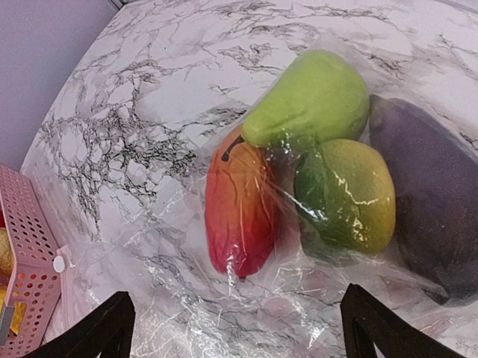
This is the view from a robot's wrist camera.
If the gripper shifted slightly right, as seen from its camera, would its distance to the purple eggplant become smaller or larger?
smaller
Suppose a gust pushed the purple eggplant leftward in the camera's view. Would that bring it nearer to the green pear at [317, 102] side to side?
yes
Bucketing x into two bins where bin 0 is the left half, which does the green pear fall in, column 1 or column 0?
column 1
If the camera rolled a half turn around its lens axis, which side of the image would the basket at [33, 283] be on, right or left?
right
